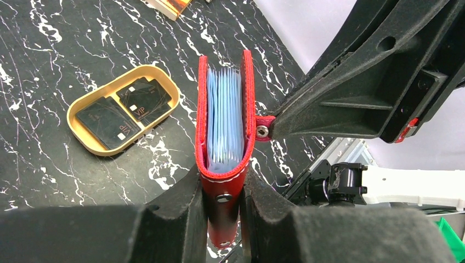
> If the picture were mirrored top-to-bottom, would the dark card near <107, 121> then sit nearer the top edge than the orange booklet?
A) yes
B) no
A
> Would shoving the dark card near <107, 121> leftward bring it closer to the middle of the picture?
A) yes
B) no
B
